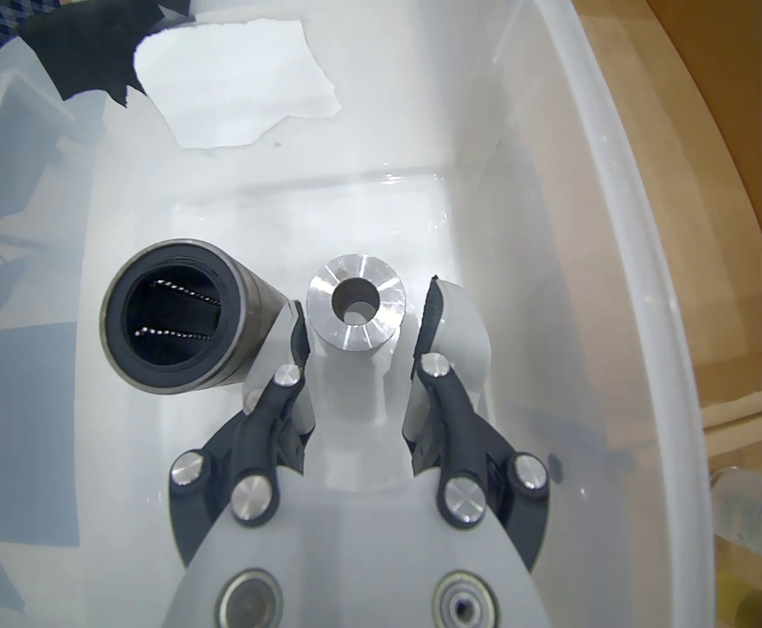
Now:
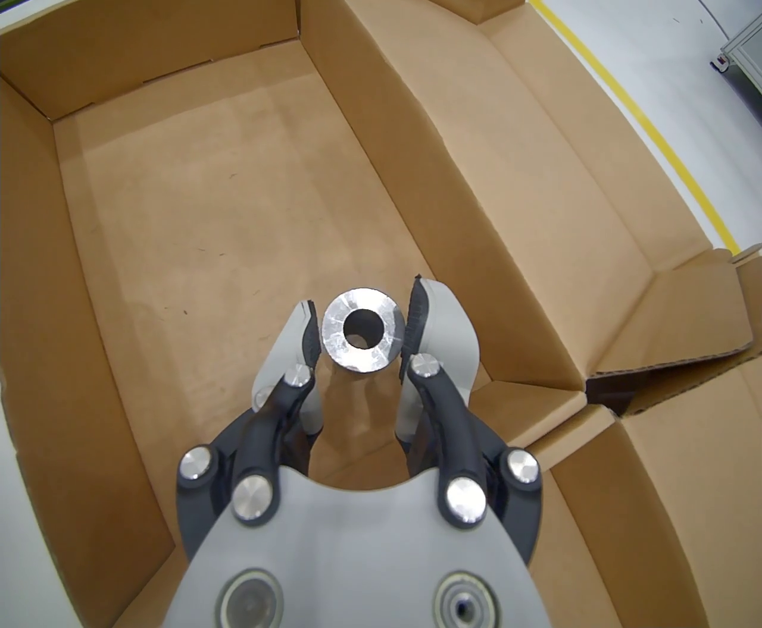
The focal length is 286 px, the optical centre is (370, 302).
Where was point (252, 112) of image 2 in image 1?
[608, 34]
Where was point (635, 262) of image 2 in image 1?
out of view
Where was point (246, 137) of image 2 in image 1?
[604, 51]
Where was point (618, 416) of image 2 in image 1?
out of view
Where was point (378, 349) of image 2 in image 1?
moved
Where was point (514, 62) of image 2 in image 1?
out of view
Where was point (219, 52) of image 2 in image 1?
out of view
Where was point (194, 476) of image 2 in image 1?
on the gripper
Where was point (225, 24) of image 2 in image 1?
out of view
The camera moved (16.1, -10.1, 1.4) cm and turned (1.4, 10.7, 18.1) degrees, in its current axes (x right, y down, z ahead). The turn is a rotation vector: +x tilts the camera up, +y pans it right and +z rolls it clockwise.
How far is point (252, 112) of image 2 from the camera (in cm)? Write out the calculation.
Match in image 1: (608, 34)
Lens distortion: too large to triangulate
Estimated depth ≈ 20.6 cm
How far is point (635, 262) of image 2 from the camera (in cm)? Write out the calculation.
Match in image 1: out of view, so can't triangulate
Estimated depth ≈ 21.2 cm
